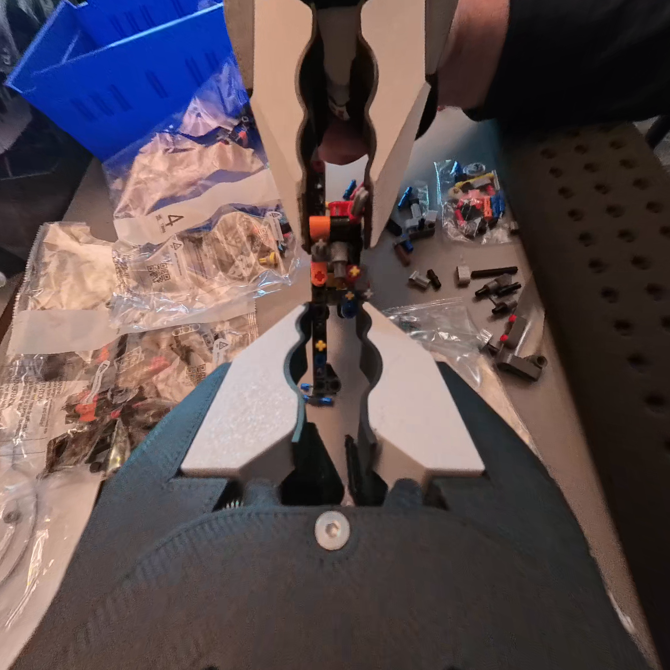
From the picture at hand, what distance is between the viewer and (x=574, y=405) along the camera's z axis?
170 mm

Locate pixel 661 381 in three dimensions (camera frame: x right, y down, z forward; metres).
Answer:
(0.172, 0.025, 0.149)

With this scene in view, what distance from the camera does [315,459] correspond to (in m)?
0.185

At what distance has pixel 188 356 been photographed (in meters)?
0.228

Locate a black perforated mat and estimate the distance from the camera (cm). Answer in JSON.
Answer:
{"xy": [598, 290], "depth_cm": 17.3}

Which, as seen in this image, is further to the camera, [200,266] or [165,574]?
[200,266]

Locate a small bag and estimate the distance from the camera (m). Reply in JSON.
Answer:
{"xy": [471, 203], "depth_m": 0.236}

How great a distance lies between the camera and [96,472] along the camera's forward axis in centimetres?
20.8

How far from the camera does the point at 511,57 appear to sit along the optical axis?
0.195 metres

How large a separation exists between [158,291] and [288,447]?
243 mm

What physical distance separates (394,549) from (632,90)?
338mm

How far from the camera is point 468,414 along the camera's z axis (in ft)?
0.247

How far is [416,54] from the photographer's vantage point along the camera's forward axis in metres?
0.107

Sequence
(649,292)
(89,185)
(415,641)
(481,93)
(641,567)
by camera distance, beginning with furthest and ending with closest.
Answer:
(89,185)
(481,93)
(649,292)
(641,567)
(415,641)

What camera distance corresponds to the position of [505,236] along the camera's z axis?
22.3cm

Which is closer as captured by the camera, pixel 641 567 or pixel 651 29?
pixel 641 567

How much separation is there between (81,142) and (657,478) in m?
0.602

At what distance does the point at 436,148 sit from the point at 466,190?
65 mm

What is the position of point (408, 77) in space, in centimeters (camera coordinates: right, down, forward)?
(2.8, -9.8, 10.8)

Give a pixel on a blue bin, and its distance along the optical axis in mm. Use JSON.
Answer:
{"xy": [109, 72], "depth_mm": 288}
